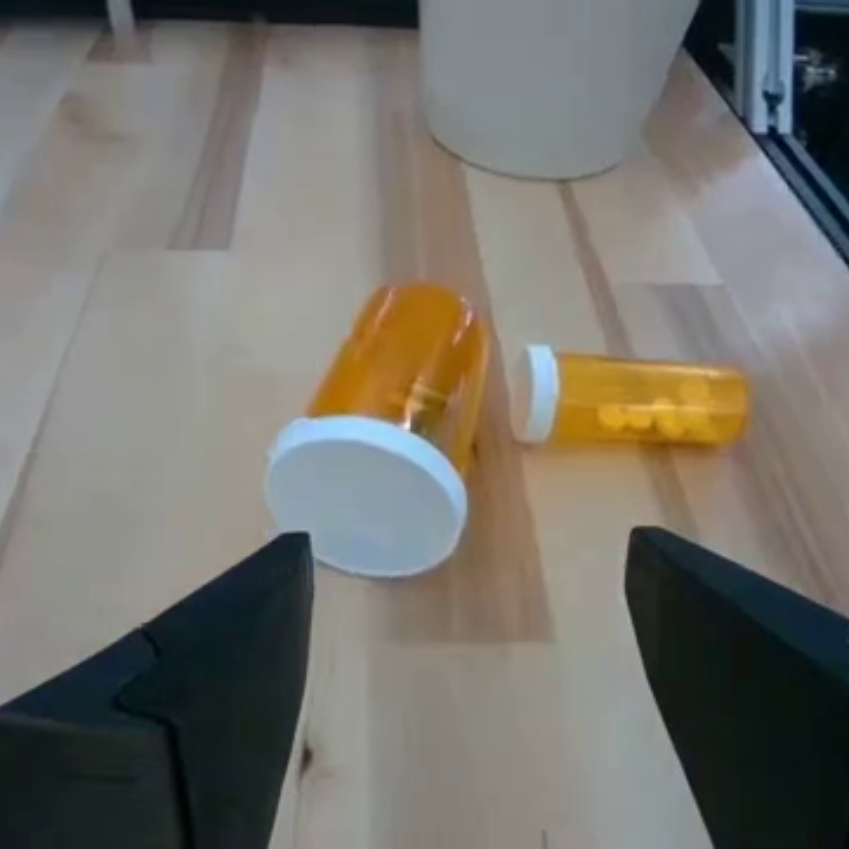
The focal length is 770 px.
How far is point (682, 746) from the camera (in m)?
0.09
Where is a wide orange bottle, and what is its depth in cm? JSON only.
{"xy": [369, 463], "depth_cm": 16.0}
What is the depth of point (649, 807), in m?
0.15
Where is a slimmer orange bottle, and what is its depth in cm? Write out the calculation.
Location: (588, 399)
Opposite edges: (630, 438), (631, 361)
Span in the image = √((631 - 630)² + (438 - 361)²) = 77 px
Actual span ≈ 2.1 cm
Depth = focal length × actual span / span in the image = 770 × 2.1 / 77 = 21.0 cm
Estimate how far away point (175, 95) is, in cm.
35.2
